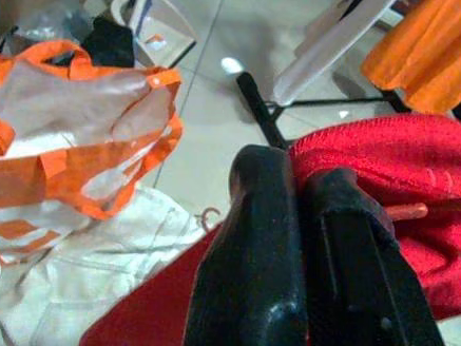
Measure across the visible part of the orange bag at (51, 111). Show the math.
True size: about 32.8 cm
Edges: (45, 42), (63, 237)
Apparent size = sqrt((63 - 45)^2 + (237 - 42)^2) = 196 px
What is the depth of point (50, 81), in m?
0.662
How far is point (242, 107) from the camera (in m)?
1.218
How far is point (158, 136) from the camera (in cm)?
69.2
